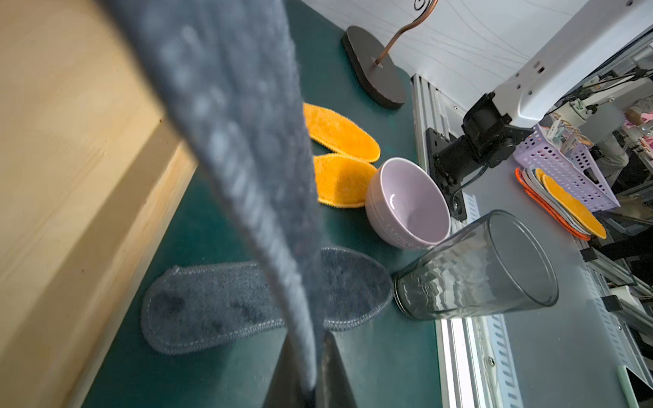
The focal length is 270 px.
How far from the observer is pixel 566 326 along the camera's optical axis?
498 mm

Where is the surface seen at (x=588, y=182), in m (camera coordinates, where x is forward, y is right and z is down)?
(0.746, 0.688, -0.055)

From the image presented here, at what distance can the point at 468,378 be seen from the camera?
0.334m

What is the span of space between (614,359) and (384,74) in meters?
0.656

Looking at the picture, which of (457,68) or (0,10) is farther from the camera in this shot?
(457,68)

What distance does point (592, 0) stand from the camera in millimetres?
323

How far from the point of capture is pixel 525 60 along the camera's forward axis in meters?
0.648

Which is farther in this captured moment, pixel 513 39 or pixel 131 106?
pixel 513 39

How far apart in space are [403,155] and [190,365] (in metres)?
0.423

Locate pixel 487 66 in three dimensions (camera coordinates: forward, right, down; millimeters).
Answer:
(667, 391, -317)

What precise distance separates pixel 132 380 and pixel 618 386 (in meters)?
0.717

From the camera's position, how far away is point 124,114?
25.1 cm

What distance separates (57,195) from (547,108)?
562mm

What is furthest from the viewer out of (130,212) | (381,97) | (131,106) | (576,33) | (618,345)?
(618,345)

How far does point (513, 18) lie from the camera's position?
0.587m

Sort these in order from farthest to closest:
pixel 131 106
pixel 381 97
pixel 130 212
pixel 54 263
1. pixel 381 97
2. pixel 131 106
3. pixel 130 212
4. pixel 54 263

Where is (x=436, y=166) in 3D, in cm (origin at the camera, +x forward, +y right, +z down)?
(50.9, 20.3, -6.7)

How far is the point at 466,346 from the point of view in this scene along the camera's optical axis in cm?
35.6

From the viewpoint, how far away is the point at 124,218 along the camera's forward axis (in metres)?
0.214

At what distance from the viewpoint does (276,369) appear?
0.073 metres

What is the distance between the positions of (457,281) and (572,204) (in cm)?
64.5

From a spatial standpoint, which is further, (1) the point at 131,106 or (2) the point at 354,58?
(2) the point at 354,58

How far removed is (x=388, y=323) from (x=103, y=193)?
303mm
